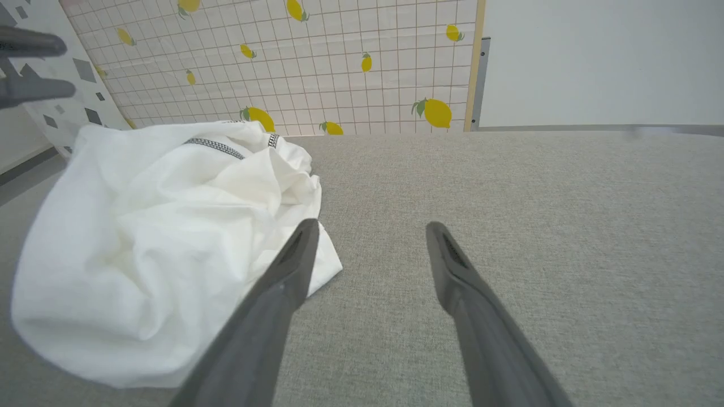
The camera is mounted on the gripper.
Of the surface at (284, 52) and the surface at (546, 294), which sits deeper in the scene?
surface at (284, 52)
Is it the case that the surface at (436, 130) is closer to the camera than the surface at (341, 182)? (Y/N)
N
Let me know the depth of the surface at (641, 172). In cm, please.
26.0
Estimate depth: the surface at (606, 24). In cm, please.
75.9
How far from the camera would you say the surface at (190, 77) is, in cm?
89.3
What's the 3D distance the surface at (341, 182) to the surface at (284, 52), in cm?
69.7
